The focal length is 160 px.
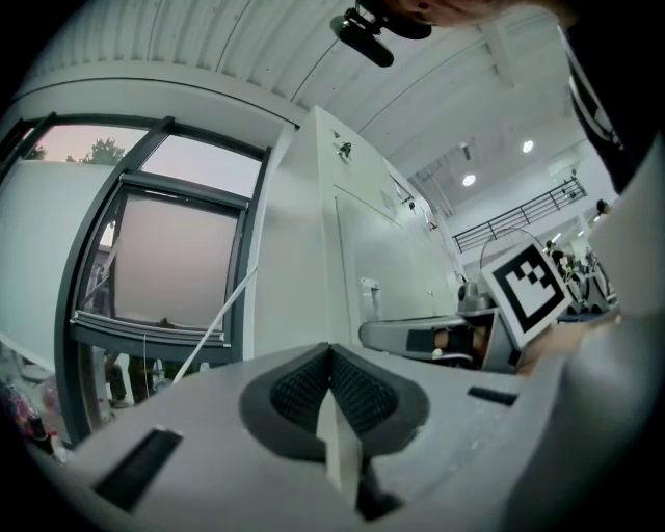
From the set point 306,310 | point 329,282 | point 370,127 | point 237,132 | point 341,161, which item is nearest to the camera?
point 329,282

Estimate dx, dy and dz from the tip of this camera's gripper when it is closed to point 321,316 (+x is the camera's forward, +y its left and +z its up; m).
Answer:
(0.067, 0.019, -0.005)

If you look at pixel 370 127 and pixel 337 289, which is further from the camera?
pixel 370 127

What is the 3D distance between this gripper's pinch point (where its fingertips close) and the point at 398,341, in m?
0.055

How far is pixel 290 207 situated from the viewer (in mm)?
338

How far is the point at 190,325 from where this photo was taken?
644 millimetres

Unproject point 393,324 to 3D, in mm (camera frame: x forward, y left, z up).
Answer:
(133, -57, -54)

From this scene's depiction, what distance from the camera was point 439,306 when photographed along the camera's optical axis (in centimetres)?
40.6

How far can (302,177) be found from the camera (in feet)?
1.026

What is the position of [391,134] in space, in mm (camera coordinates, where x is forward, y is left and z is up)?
(1327, -639, 1406)

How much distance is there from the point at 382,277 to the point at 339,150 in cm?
32.3

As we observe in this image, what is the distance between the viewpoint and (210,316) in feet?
2.311

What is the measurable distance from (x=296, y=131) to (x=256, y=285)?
132.8 cm

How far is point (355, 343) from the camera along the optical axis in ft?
0.575

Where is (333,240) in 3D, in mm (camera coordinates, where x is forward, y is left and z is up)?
(213, -2, 35)

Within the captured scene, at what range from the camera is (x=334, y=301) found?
0.587ft

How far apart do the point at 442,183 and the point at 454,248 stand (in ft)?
7.468

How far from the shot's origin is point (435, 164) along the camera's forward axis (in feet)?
11.747

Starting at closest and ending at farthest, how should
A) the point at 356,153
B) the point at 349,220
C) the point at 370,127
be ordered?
the point at 349,220 → the point at 356,153 → the point at 370,127

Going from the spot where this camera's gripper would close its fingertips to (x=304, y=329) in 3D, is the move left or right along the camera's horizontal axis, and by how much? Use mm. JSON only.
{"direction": "left", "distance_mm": 43}

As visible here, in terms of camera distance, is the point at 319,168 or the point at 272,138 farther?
the point at 272,138

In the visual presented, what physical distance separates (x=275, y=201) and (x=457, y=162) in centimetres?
563.4

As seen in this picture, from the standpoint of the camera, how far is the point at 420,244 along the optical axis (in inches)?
18.25

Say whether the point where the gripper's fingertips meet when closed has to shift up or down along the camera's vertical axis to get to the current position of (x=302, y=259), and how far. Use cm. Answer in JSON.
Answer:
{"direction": "up", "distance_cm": 6.4}

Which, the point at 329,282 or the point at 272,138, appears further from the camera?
the point at 272,138

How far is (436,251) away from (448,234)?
18.779 feet

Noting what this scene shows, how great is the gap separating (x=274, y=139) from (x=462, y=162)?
533.6 centimetres
